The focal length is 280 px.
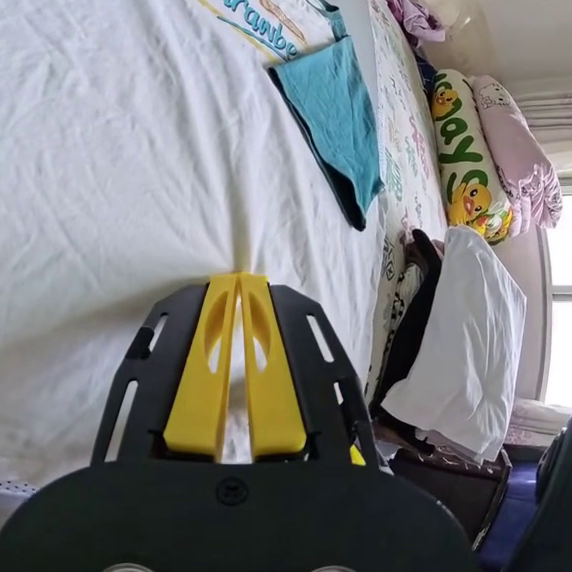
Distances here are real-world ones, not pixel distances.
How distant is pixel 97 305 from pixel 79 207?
0.164 ft

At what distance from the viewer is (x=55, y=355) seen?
0.100 m

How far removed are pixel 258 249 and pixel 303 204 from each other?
76mm

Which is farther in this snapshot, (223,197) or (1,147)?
(223,197)

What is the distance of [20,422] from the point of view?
83mm

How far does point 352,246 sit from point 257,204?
0.536 ft

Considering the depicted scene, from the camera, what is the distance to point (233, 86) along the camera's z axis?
18.5cm

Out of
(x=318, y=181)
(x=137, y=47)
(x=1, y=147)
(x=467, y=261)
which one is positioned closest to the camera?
(x=1, y=147)

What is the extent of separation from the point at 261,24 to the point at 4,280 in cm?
32.1

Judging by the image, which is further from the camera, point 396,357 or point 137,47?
point 396,357

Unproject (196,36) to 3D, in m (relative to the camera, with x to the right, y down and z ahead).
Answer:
(-0.061, -0.192, 0.155)

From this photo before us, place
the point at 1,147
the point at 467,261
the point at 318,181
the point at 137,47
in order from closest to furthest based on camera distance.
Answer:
the point at 1,147
the point at 137,47
the point at 318,181
the point at 467,261

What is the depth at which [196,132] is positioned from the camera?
161 mm

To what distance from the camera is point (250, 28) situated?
20.1 cm

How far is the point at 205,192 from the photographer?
0.552 feet

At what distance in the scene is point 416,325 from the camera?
0.471m

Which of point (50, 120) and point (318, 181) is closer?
point (50, 120)

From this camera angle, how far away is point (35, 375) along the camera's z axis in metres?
0.091

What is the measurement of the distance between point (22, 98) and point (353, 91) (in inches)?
16.65

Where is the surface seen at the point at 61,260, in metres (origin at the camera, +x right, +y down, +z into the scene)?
(-0.104, -0.011, 0.103)

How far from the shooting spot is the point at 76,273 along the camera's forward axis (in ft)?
0.357

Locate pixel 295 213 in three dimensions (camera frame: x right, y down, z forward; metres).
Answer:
(0.009, -0.063, 0.242)

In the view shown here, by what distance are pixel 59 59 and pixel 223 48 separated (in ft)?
0.446
